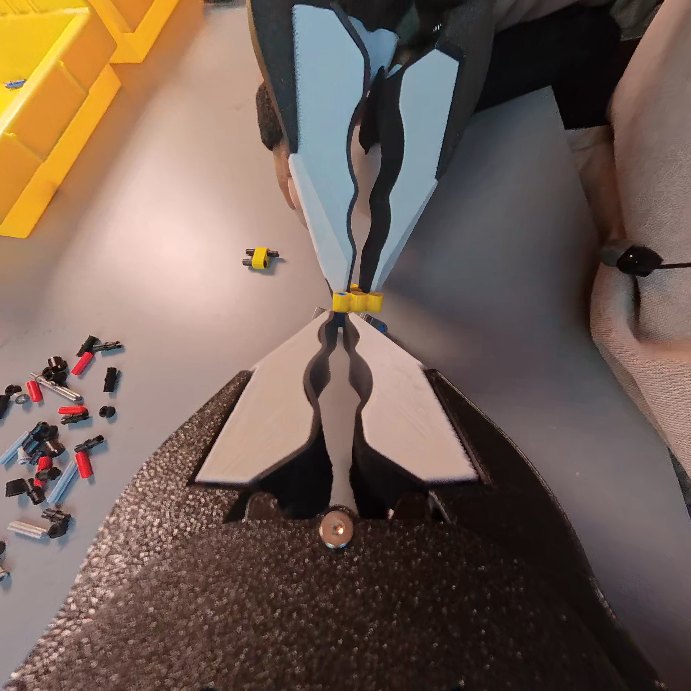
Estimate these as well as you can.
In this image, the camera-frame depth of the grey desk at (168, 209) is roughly 23.1 cm.
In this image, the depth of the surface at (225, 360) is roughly 18.4 cm.
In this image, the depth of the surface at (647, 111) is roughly 14.3 cm.
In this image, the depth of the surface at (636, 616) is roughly 12.0 cm.
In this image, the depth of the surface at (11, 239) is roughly 24.5 cm.
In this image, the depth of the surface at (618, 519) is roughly 13.1 cm.
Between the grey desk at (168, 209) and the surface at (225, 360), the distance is 14.3 cm.
